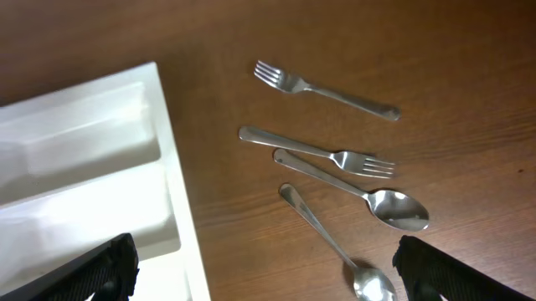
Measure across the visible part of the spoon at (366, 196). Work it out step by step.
True span ≈ 20.1 cm
Edges: (273, 155), (428, 224)
Span in pixels = sqrt((428 - 273)^2 + (224 - 155)^2) = 170 px
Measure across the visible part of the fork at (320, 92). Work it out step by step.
True span ≈ 19.2 cm
Edges: (255, 70), (396, 119)
Span in pixels = sqrt((396 - 255)^2 + (119 - 70)^2) = 149 px
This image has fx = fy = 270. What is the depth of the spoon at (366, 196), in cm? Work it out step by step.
Distance from the camera = focal length * true span / span in pixels = 270 * 20.1 / 170 = 31.9 cm
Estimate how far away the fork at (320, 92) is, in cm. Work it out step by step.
Distance from the camera = focal length * true span / span in pixels = 270 * 19.2 / 149 = 34.8 cm
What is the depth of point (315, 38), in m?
0.362
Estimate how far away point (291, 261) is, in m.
0.325
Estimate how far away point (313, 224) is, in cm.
32.8
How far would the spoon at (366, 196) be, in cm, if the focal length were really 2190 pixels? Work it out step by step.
Distance from the camera = focal length * true span / span in pixels = 2190 * 20.1 / 170 = 258.9 cm
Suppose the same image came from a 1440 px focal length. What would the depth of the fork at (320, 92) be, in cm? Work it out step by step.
Distance from the camera = focal length * true span / span in pixels = 1440 * 19.2 / 149 = 185.6 cm
